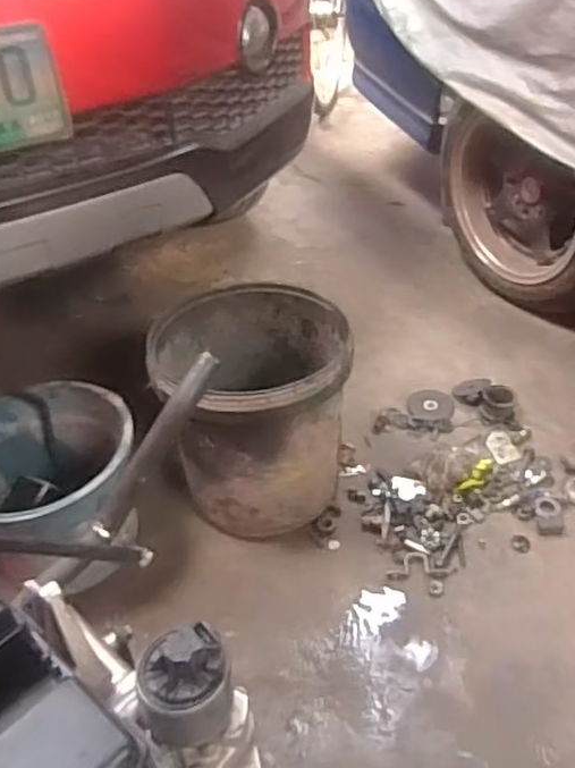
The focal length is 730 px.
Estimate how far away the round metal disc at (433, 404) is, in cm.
148.7
